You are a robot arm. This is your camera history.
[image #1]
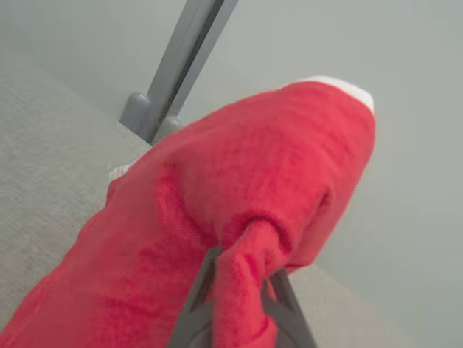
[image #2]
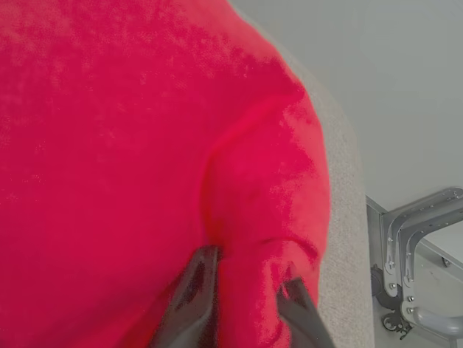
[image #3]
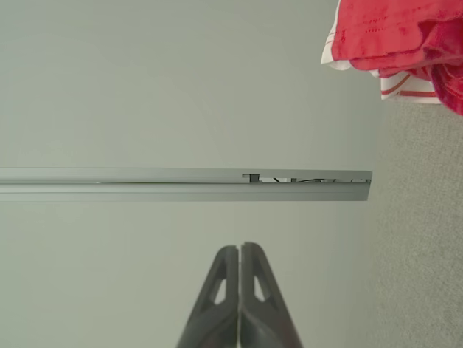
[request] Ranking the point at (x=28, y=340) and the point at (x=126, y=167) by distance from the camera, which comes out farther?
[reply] the point at (x=28, y=340)
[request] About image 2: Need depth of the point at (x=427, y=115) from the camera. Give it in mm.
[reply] roughly 637 mm
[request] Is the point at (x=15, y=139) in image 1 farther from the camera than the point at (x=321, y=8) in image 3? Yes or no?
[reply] no
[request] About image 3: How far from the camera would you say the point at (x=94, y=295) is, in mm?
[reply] roughly 815 mm
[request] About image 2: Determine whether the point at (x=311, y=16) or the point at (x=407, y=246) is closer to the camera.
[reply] the point at (x=311, y=16)
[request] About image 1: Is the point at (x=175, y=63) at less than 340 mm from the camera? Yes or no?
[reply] no
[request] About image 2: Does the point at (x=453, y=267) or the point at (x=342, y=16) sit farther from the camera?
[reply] the point at (x=453, y=267)
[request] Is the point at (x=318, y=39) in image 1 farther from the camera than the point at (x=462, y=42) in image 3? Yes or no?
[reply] yes
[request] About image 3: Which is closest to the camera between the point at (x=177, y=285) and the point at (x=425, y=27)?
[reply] the point at (x=425, y=27)
